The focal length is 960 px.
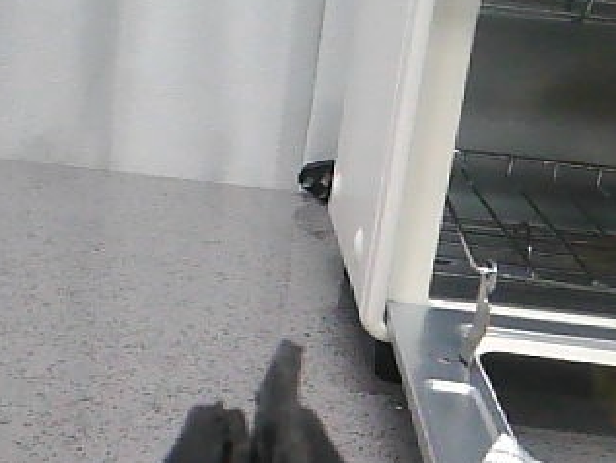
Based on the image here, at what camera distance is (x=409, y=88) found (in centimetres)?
38.7

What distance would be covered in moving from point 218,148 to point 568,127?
11.26 inches

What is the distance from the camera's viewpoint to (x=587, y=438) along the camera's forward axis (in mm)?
406

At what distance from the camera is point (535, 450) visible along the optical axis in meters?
0.390

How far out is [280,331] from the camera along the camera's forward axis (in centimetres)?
48.4

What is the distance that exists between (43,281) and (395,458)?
235 millimetres

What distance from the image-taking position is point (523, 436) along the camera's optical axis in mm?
400

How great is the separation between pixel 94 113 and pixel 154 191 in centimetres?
8.8

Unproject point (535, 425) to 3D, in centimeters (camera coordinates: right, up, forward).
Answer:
(9.7, -8.2, 41.1)

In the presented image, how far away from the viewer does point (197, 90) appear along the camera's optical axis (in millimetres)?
770

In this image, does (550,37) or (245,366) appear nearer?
(245,366)

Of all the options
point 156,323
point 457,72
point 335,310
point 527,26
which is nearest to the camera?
point 457,72

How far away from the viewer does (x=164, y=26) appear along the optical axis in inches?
29.66

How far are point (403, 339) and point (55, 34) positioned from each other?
47.9 centimetres

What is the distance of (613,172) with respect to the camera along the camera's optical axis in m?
0.641

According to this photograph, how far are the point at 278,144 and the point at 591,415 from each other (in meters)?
0.418

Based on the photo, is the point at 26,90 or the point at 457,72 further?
the point at 26,90

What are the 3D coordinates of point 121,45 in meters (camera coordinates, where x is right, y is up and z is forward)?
(-0.147, 0.146, 0.755)

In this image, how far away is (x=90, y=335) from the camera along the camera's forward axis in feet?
1.466

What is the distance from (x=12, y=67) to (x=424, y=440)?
557 mm

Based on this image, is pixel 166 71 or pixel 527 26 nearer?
pixel 527 26

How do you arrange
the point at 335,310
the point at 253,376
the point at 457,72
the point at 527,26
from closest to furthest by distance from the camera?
the point at 457,72 → the point at 253,376 → the point at 335,310 → the point at 527,26

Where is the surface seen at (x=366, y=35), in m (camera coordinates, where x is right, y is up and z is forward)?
(0.032, 0.108, 0.536)
